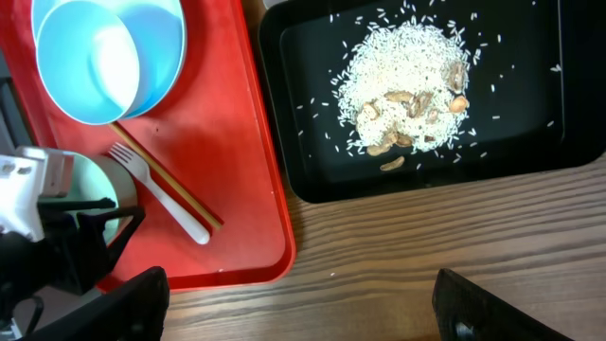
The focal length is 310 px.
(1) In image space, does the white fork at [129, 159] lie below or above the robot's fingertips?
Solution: Above.
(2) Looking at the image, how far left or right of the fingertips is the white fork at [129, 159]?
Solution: Left 8.2 in.
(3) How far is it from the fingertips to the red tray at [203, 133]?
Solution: Approx. 11.3 in.
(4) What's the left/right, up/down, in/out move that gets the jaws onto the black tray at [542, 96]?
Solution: Right 8.7 in, up 0.7 in, forward 8.3 in.
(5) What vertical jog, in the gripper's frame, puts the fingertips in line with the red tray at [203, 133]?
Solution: Down 1.4 in.
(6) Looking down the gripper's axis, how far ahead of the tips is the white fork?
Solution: Approx. 10.5 in.
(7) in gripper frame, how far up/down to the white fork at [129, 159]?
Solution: Down 2.8 in.
